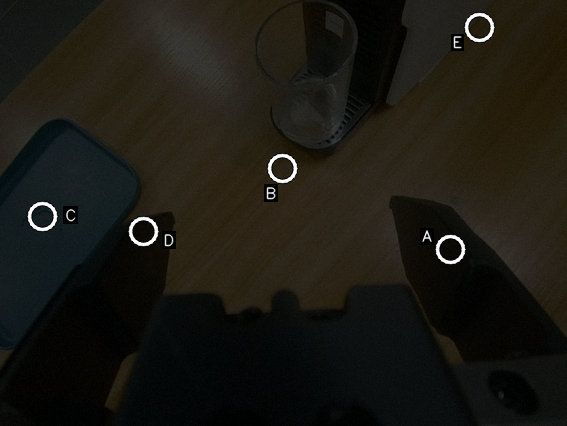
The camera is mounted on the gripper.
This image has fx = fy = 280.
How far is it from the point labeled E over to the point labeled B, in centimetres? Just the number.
26.4
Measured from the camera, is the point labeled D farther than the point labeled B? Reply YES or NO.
NO
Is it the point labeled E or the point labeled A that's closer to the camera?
point labeled A
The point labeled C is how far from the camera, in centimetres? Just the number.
32.2
